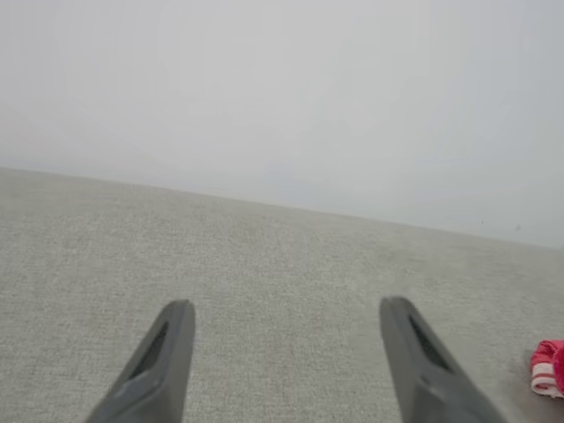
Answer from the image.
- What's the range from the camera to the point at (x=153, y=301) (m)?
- roughly 0.286 m
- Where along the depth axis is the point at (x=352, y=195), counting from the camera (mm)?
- roughly 678 mm
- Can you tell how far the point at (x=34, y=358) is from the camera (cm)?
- roughly 23.3 cm
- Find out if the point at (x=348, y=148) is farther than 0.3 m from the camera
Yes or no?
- yes
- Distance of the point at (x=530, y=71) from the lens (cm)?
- roughly 63.3 cm
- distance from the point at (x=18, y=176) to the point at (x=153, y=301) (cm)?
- roughly 22.2 cm
